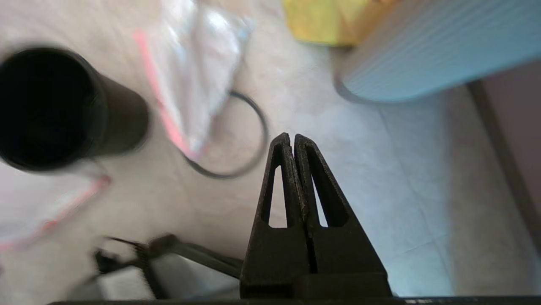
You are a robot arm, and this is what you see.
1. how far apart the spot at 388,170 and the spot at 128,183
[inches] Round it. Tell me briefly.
Roughly 30 inches.
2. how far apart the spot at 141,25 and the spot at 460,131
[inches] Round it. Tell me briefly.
Roughly 38 inches.
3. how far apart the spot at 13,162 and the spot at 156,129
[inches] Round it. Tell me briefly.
Roughly 13 inches.
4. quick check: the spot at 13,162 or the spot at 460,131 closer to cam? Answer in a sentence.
The spot at 13,162 is nearer the lens.
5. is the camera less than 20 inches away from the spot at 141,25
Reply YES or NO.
NO
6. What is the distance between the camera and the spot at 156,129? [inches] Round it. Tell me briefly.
31 inches from the camera.
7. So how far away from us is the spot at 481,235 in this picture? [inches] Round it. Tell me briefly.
Somewhere near 31 inches.
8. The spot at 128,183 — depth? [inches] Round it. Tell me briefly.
31 inches.
